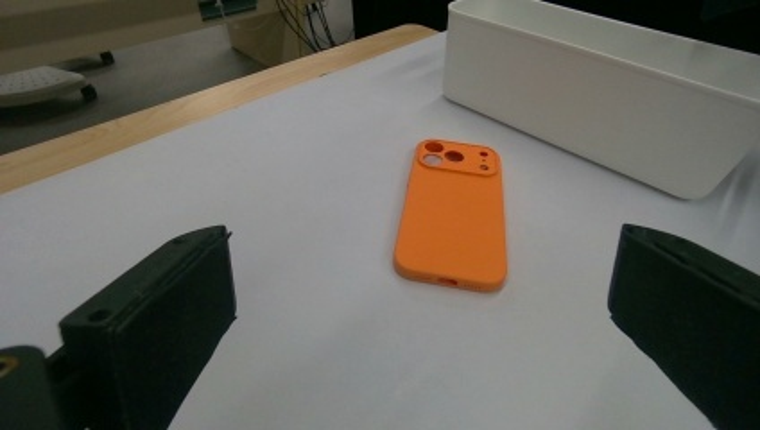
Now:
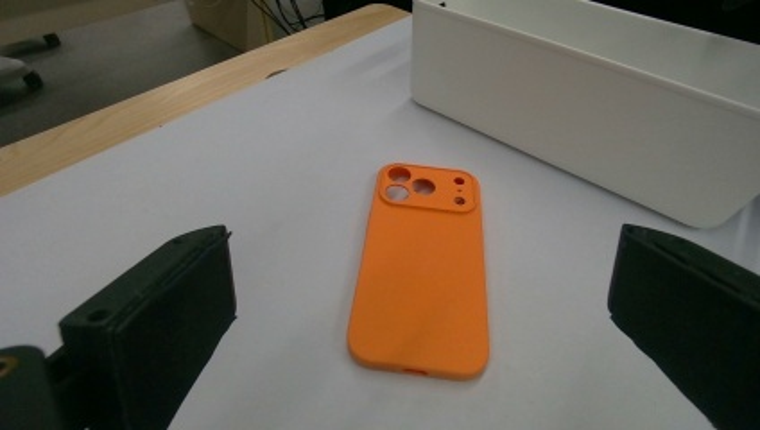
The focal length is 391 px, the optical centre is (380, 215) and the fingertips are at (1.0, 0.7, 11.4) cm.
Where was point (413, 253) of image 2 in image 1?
[446, 201]
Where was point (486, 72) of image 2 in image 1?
[509, 69]
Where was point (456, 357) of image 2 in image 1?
[480, 270]
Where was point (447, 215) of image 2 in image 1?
[473, 177]
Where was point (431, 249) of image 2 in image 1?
[460, 199]
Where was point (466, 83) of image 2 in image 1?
[492, 79]
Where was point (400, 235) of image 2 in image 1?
[435, 189]
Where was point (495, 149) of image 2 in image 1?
[515, 135]
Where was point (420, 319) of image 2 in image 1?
[451, 245]
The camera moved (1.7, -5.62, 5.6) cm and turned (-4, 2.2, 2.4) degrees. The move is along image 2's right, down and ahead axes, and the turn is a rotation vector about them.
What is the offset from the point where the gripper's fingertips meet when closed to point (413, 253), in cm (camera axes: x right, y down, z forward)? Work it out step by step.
Same point in image 1: (446, 201)
Lens distortion: small
Without the rotation = (446, 201) rotated by (4, -2.2, -2.4) degrees = (430, 171)
Shift in y = 171 - 253 = -82 px
Pixels from centre = 171 - 215 = -44 px
Depth = (focal length · move down - pixels from centre · move ahead) / shift = (391 · (-5.62) - (-44) · 5.6) / (-82) = (-2197.42 - (-246.4)) / (-82) = -1951.02 / (-82) = 23.8 cm
Right of the camera = (x - centre x) · depth / focal length = (413 - 380) · 23.8 / 391 = 2.0 cm
Down from the camera = (y - centre y) · depth / focal length = (253 - 215) · 23.8 / 391 = 2.3 cm
Offset = (right, down, depth) - fingertips = (2.0, 2.3, 23.8) - (1.0, 0.7, 11.4) = (1.0, 1.6, 12.4) cm
Between the fingers? no
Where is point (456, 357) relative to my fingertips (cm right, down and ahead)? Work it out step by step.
Same point in image 1: (480, 270)
Lens distortion: small
Without the rotation = (480, 270) rotated by (4, -2.2, -2.4) degrees = (465, 238)
Shift in y = 238 - 357 = -119 px
Pixels from centre = 238 - 215 = 23 px
Depth = (focal length · move down - pixels from centre · move ahead) / shift = (391 · (-5.62) - 23 · 5.6) / (-119) = (-2197.42 - 128.8) / (-119) = -2326.22 / (-119) = 19.5 cm
Right of the camera = (x - centre x) · depth / focal length = (456 - 380) · 19.5 / 391 = 3.8 cm
Down from the camera = (y - centre y) · depth / focal length = (357 - 215) · 19.5 / 391 = 7.1 cm
Offset = (right, down, depth) - fingertips = (3.8, 7.1, 19.5) - (1.0, 0.7, 11.4) = (2.8, 6.4, 8.1) cm
Between the fingers? no
